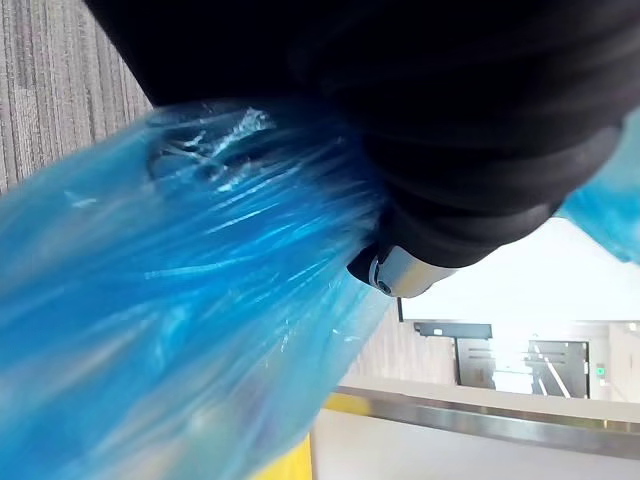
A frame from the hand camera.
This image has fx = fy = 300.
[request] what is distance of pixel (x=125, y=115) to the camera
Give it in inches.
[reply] 25.6
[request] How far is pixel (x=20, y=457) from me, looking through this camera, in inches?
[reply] 4.1
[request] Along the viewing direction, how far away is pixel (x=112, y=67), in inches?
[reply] 24.8
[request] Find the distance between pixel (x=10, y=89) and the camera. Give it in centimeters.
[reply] 49.8
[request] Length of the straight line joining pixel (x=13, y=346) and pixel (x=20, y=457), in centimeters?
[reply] 4.1
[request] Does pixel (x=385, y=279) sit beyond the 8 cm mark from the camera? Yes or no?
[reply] Yes
